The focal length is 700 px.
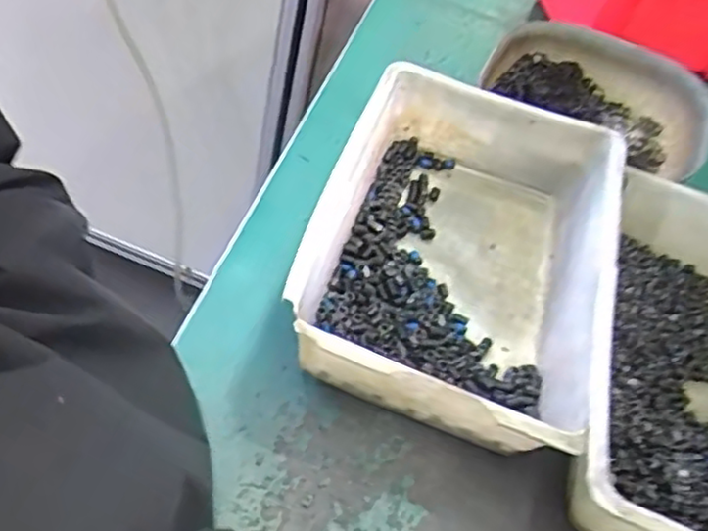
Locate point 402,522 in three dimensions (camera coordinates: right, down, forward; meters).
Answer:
(0.021, 0.110, 0.302)

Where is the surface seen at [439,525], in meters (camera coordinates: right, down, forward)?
(0.036, 0.112, 0.304)

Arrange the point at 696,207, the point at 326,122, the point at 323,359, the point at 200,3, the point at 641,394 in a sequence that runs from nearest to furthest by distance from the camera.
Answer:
the point at 323,359
the point at 641,394
the point at 696,207
the point at 326,122
the point at 200,3

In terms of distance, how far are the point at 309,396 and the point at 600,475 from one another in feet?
0.426

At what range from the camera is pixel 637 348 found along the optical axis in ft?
1.183

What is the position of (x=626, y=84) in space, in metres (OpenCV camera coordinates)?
(0.193, -0.128, 0.511)

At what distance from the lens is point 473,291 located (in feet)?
1.254

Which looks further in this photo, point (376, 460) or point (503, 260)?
point (503, 260)

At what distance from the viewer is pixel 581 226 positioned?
0.386 m

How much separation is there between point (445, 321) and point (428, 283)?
0.078 ft

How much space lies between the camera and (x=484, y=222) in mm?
417

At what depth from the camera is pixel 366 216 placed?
38.8 cm

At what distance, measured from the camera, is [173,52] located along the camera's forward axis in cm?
78.5

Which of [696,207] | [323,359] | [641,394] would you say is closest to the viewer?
[323,359]

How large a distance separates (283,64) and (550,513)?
58.2 centimetres

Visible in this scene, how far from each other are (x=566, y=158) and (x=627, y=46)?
0.453 ft

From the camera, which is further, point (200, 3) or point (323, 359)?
point (200, 3)

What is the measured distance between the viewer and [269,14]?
72.2cm

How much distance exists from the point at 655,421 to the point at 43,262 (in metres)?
0.279

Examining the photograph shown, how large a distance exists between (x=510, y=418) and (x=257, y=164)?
63.5 centimetres

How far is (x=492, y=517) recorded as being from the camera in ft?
1.018

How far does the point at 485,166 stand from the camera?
435 mm

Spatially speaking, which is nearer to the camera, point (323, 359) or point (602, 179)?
point (323, 359)
